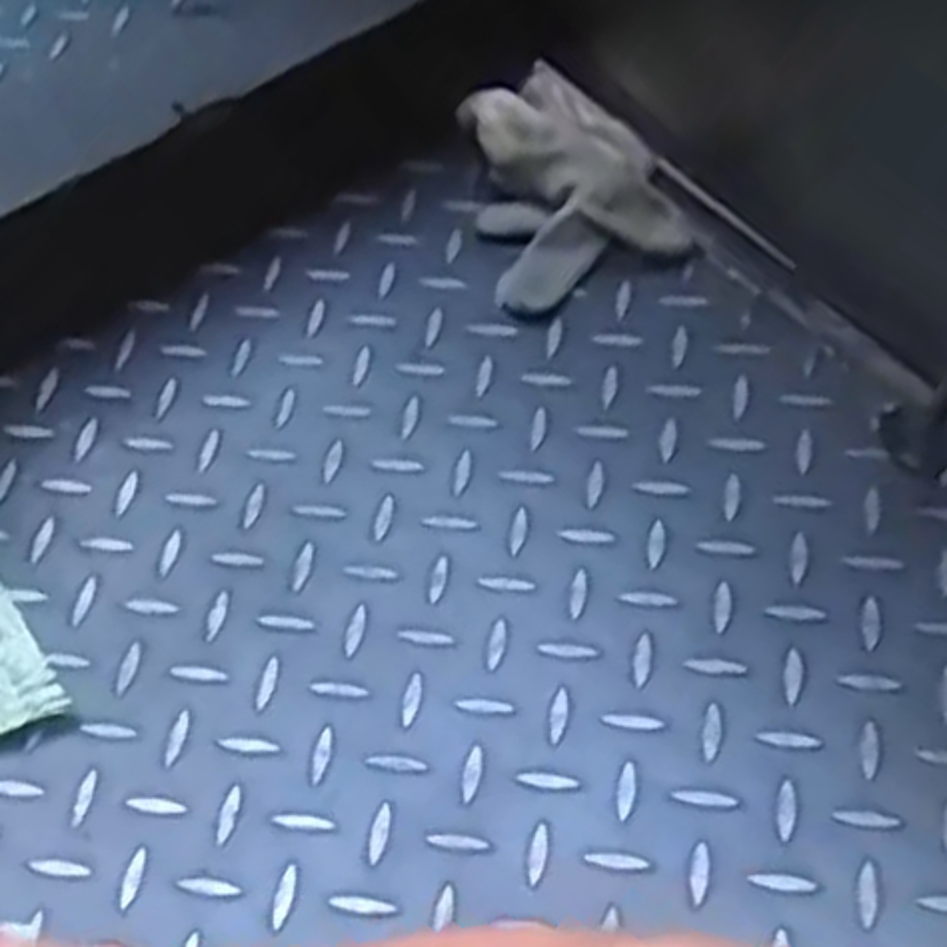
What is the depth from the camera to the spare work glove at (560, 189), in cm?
75.8
